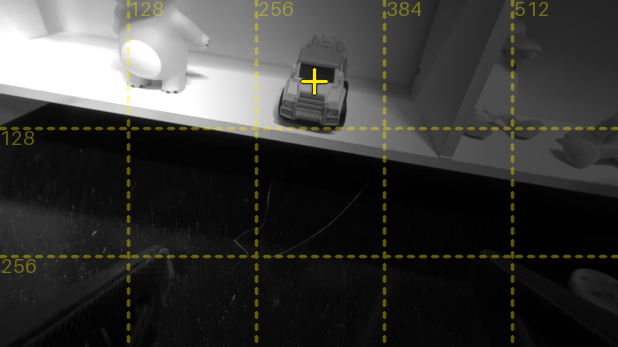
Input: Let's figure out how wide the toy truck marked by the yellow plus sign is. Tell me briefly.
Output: About 5.3 centimeters.
